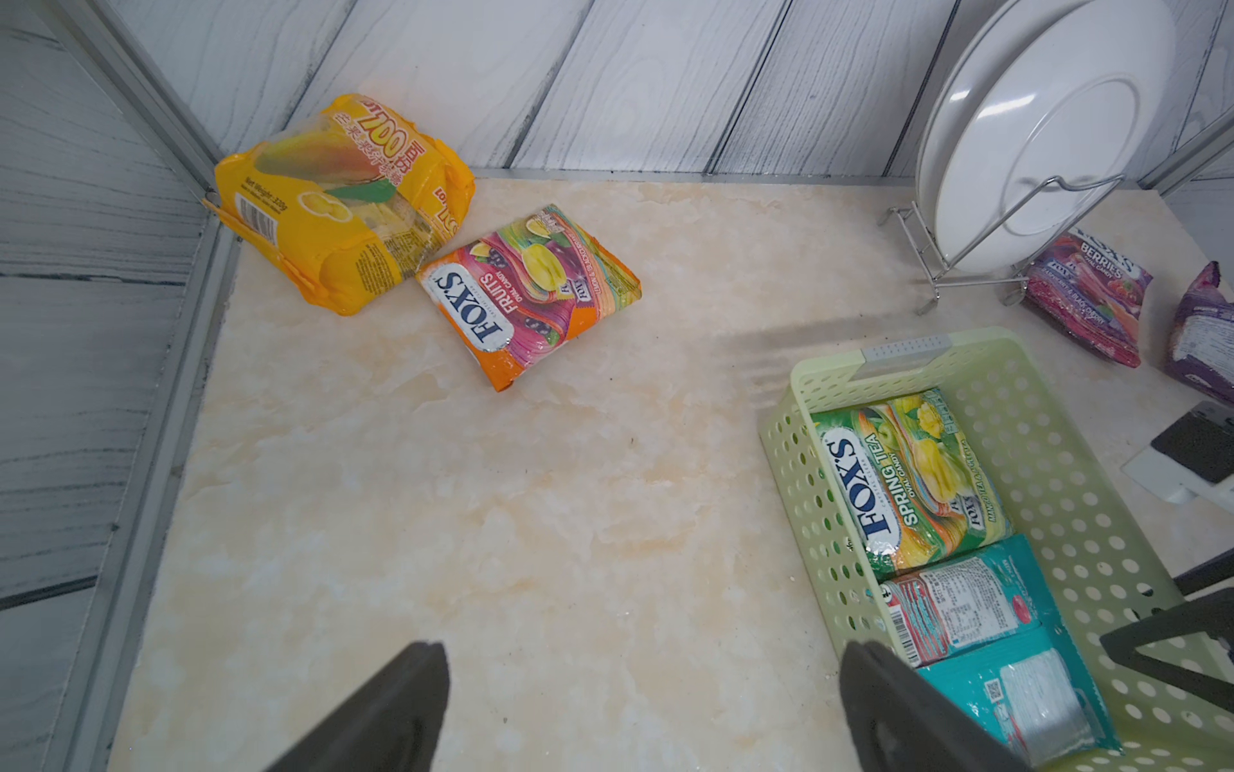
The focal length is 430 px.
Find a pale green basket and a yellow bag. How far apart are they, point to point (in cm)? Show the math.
Pale green basket: at (1107, 574), depth ≈ 29.2 cm
Yellow bag: at (349, 197), depth ≈ 34.6 cm
Offset across the image ≈ 61.1 cm
Depth offset = 34.6 − 29.2 = 5.4 cm
Total distance = √(offset across the image² + depth offset²) = √(61.1² + 5.4²) = 61.3 cm
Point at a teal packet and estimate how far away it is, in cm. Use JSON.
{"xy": [961, 604], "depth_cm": 30.1}
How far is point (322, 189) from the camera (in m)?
0.338
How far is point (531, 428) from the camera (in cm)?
34.6
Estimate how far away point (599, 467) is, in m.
0.341
